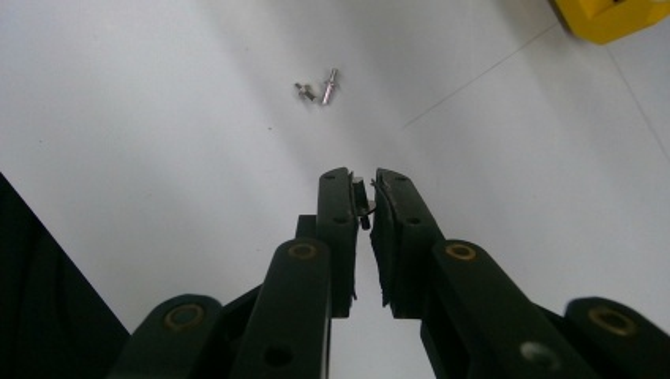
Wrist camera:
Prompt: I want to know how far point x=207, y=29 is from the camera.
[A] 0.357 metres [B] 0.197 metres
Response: [B]

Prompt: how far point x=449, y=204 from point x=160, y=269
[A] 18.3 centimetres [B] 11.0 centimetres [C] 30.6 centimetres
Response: [A]

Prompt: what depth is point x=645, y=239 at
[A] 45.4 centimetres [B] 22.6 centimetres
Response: [B]

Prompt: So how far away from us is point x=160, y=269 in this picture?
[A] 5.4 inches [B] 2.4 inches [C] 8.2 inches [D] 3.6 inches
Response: [C]

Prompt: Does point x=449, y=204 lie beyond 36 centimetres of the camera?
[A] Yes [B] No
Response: [B]

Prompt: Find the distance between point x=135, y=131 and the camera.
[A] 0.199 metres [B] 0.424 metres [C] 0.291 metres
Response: [A]

